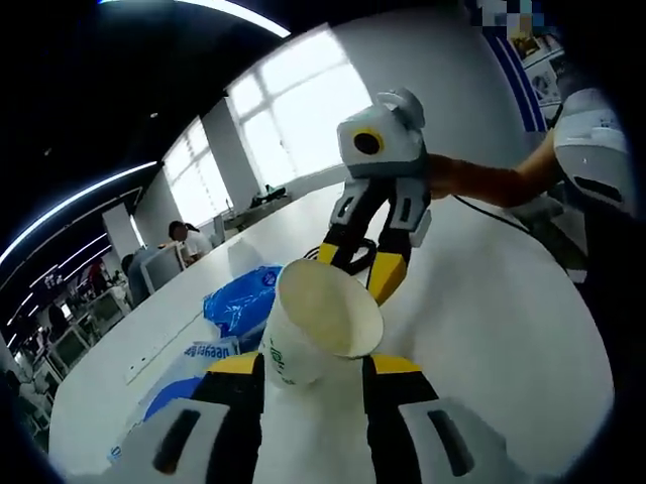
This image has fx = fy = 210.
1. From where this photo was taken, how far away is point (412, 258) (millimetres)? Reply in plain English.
It's about 276 millimetres away.
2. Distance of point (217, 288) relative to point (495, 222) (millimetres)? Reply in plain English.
My estimate is 578 millimetres.
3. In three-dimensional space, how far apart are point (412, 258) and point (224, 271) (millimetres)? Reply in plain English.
Somewhere around 491 millimetres.
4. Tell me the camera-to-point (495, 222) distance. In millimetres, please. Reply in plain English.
Point (495, 222) sits about 260 millimetres away.
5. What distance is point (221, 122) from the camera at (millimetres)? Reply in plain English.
About 2456 millimetres.
